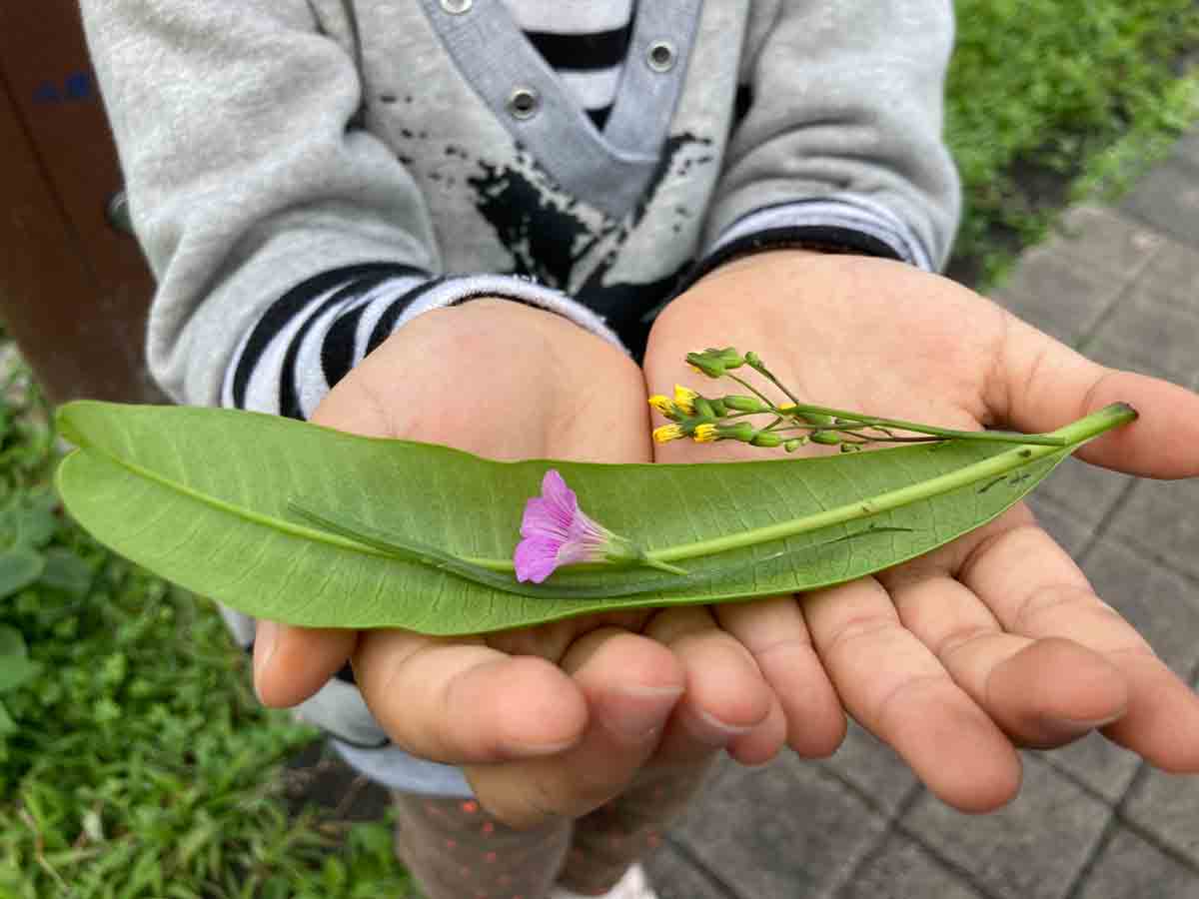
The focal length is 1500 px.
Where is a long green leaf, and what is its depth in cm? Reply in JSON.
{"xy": [475, 516], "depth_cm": 24.5}
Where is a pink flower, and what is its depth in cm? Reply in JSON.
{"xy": [562, 533], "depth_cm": 23.9}
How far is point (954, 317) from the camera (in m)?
0.268
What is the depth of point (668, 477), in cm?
25.2
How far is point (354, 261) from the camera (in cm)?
27.9
